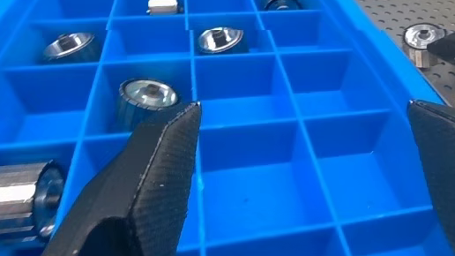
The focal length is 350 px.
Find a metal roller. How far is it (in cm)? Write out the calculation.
Position in the image: (24, 192)
Endpoints: (25, 164), (25, 241)
Apparent size = 241 - 164 = 77 px
True size ~ 3.1 cm
Distance = focal length * true size / apparent size = 350 * 3.1 / 77 = 14.1 cm
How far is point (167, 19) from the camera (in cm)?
24.6
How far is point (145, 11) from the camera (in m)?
0.29
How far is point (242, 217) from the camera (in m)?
0.17
